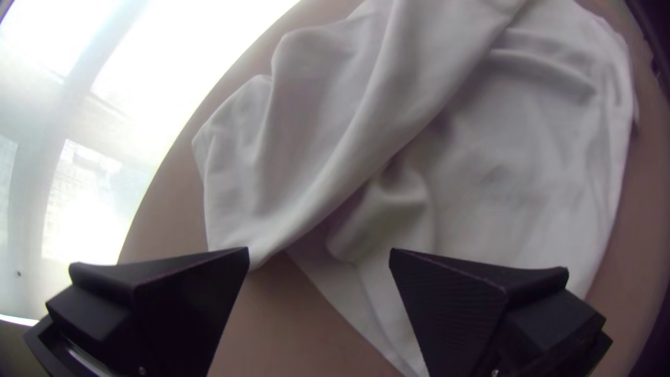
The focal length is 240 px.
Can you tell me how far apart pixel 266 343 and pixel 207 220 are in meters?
0.110

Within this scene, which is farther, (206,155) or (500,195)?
(206,155)

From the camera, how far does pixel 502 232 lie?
0.385ft

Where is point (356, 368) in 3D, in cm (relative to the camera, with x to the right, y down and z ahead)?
(2.6, 11.6, 12.7)

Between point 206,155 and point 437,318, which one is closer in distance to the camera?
point 437,318

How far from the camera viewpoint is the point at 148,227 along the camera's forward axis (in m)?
0.240

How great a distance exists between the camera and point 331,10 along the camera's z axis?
8.93 inches

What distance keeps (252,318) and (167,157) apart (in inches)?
8.60

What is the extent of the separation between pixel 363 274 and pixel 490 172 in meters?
0.108

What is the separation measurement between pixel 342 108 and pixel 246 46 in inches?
7.68

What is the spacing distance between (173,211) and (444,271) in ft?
0.829

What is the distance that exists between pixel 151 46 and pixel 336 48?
0.334 metres

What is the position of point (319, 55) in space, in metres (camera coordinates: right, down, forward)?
(0.002, -0.114, 0.177)

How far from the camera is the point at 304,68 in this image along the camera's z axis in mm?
174

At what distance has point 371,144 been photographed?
5.59 inches

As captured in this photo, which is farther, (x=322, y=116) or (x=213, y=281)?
(x=322, y=116)

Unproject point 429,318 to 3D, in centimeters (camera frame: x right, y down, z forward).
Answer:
(4.0, 4.5, 7.2)

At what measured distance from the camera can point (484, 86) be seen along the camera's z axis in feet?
0.470

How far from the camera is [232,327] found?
0.166 meters

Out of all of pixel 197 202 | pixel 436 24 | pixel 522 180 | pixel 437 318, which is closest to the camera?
pixel 437 318

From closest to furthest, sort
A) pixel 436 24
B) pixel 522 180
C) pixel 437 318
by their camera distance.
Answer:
1. pixel 437 318
2. pixel 522 180
3. pixel 436 24

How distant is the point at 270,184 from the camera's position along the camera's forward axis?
0.170 metres

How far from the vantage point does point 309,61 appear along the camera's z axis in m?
0.175
